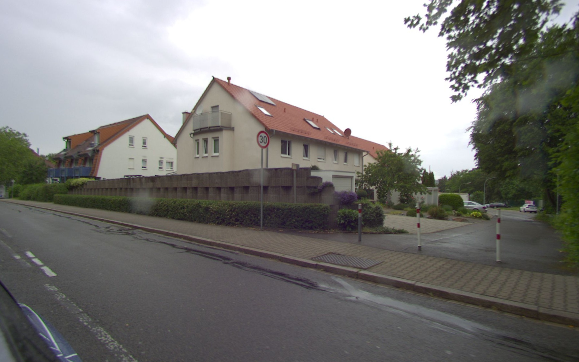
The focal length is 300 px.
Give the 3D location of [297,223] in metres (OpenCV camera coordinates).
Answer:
(0.39, 1.33, 9.50)

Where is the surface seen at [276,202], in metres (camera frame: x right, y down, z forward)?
(-0.32, 0.78, 10.76)

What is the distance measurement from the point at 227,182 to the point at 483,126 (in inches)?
872

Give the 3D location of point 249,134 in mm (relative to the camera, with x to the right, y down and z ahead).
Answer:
(-2565, -3204, 21697)

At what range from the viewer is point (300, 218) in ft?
32.3

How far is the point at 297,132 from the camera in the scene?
2378 centimetres

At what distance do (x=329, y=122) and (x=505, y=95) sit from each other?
29716mm

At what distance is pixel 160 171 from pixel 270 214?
121 ft

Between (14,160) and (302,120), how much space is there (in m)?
62.7

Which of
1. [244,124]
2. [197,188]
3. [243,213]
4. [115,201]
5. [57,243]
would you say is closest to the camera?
[57,243]

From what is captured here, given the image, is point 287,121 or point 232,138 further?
point 287,121

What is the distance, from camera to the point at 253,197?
11321mm

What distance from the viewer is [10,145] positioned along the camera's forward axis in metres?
58.3

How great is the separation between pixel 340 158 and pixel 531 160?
1468 cm

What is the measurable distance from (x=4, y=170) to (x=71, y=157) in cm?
2932

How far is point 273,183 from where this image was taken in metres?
10.9

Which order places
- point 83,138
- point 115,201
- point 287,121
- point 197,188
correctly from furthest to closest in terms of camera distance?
1. point 83,138
2. point 287,121
3. point 115,201
4. point 197,188

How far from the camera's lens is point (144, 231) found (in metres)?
10.8

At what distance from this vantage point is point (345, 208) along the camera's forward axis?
9951 millimetres

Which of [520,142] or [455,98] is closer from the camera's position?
[455,98]

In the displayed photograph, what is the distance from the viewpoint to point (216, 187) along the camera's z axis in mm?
13073

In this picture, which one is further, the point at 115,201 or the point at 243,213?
the point at 115,201

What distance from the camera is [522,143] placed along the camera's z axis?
72.6ft
